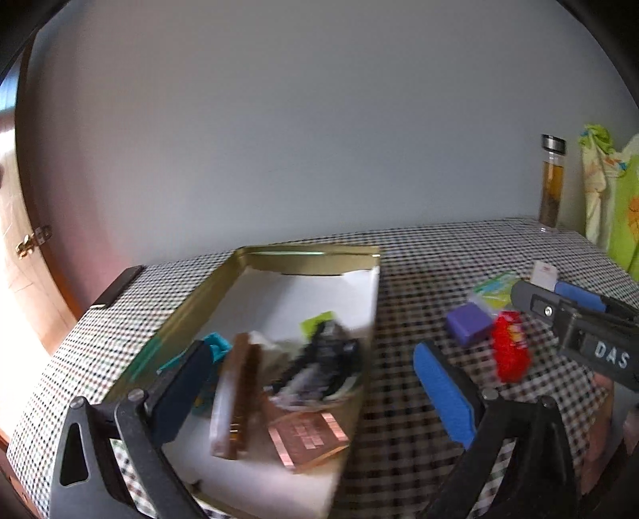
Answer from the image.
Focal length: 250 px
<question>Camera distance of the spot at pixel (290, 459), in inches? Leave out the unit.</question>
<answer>4.6</answer>
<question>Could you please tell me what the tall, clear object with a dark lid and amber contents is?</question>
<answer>It is a bottle holding an amber liquid.</answer>
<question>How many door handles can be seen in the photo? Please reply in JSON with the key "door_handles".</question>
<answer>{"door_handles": 1}</answer>
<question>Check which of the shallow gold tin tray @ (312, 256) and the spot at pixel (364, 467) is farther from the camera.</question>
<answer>shallow gold tin tray @ (312, 256)</answer>
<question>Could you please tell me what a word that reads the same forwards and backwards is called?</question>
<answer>A palindrome</answer>
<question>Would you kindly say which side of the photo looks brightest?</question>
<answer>The left side</answer>
